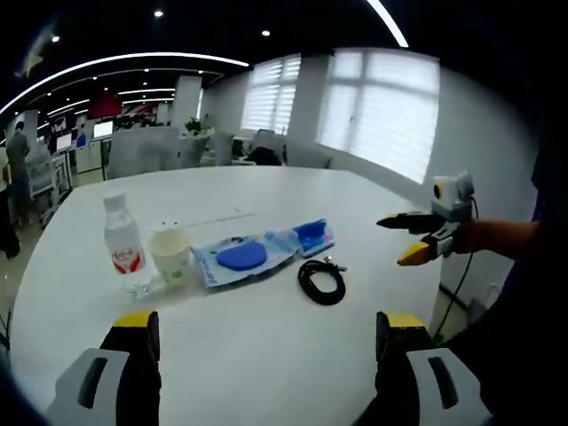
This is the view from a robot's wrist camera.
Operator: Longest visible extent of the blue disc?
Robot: 10.5 centimeters
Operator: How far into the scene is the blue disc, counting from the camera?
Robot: 38.9 centimeters
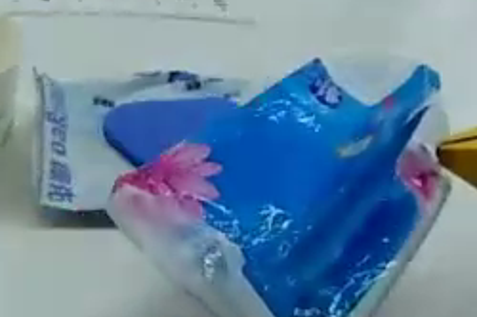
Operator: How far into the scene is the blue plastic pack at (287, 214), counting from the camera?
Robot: 12.5 centimeters
